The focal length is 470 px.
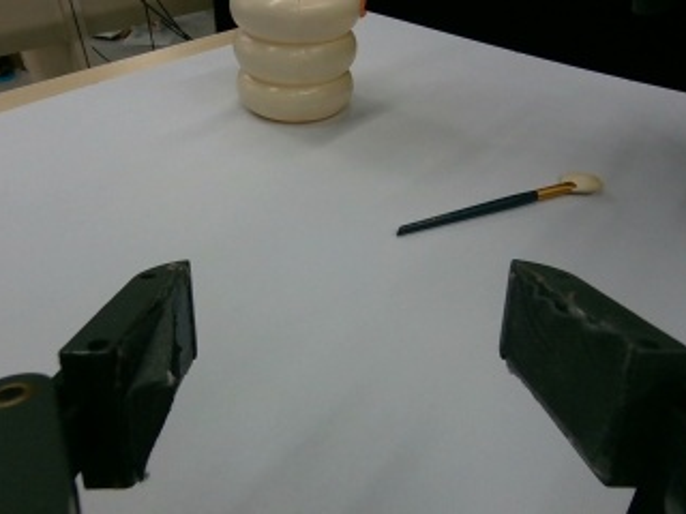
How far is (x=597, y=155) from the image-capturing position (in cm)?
39.0

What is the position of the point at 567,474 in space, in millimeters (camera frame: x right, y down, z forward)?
(90, 88, 193)

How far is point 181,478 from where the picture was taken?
0.17 metres

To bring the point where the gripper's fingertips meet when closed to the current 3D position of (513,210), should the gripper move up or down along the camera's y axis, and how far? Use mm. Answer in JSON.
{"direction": "up", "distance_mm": 39}

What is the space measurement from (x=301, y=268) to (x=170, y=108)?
0.23 metres

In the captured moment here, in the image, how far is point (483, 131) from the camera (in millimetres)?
408

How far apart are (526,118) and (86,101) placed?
398mm

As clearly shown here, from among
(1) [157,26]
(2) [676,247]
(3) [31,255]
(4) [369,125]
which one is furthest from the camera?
(1) [157,26]

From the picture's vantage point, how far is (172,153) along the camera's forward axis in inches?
13.82

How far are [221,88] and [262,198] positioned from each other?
186 mm

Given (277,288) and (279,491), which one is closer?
(279,491)

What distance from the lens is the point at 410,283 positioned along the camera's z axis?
0.27 m

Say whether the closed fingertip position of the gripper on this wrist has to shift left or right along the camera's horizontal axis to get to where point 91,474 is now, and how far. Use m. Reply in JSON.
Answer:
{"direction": "left", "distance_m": 0.041}

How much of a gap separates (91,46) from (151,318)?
185.4 cm

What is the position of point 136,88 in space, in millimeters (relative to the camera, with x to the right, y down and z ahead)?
(-197, -160, 429)

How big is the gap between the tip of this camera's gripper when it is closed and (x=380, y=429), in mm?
109

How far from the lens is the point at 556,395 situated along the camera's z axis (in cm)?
8.7

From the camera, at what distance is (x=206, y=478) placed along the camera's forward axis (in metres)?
0.18

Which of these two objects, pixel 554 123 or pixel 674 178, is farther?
pixel 554 123

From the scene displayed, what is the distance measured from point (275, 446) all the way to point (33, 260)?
7.11 inches

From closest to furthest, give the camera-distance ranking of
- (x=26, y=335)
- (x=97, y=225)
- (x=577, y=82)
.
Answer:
(x=26, y=335)
(x=97, y=225)
(x=577, y=82)

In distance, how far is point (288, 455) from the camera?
0.19 meters

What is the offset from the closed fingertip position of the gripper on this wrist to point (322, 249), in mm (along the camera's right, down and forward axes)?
(-15, -12, 167)

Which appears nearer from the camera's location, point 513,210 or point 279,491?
point 279,491

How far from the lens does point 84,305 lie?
23.4cm

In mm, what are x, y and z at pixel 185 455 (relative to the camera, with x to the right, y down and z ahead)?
(-63, 80, 182)

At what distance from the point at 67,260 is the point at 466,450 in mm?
232
